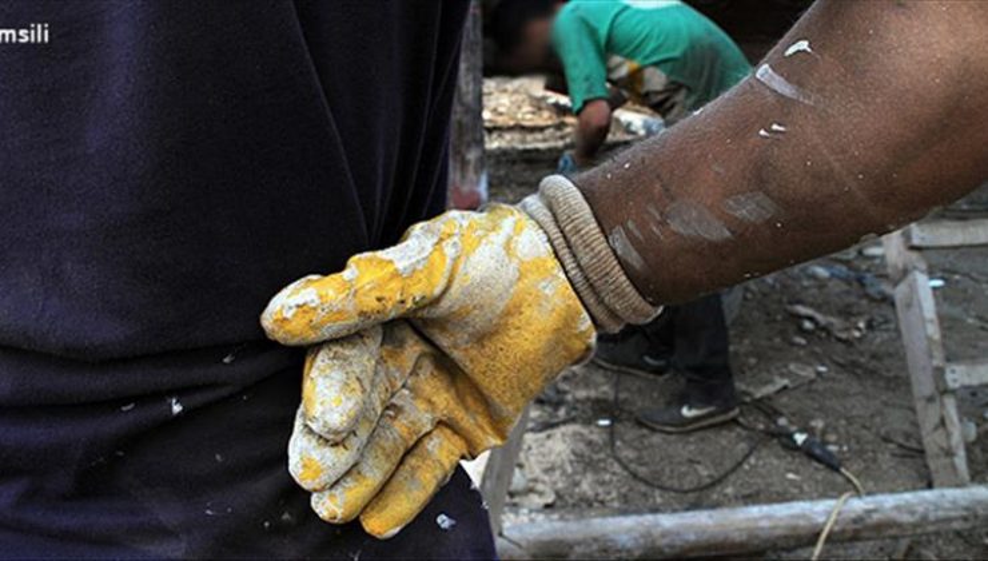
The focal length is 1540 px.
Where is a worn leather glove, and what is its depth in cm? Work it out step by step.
Pixel: (435, 351)
Endpoints: (291, 472), (590, 221)
Apparent size = √((590 - 291)² + (472 - 221)²) = 390 px
Actual size ≈ 21.2 cm
Distance = focal length · actual size / apparent size = 1540 · 21.2 / 390 = 83.7 cm
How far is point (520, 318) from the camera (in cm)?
83.9
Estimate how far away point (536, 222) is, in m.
0.844
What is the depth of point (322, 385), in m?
0.817
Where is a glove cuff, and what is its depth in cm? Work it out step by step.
Pixel: (586, 255)
Endpoints: (541, 183), (629, 322)
Apparent size = √((629 - 541)² + (322 - 183)²) = 165 px
Actual size ≈ 8.9 cm
Distance = focal length · actual size / apparent size = 1540 · 8.9 / 165 = 83.1 cm
